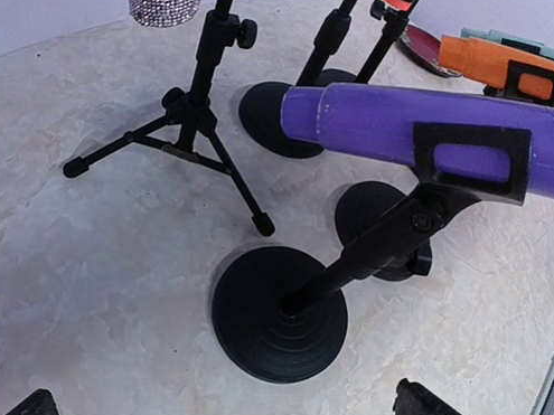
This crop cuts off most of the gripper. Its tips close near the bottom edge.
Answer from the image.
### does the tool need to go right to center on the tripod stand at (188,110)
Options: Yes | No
No

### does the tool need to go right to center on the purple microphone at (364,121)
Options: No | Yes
Yes

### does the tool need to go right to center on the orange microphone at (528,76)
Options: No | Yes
Yes

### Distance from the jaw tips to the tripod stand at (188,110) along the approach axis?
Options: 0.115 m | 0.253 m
0.253 m

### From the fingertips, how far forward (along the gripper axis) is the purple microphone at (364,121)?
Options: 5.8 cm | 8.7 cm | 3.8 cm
8.7 cm

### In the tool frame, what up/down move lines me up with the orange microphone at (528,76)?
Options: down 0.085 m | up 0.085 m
up 0.085 m

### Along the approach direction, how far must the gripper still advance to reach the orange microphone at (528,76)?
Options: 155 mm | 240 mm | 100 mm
155 mm

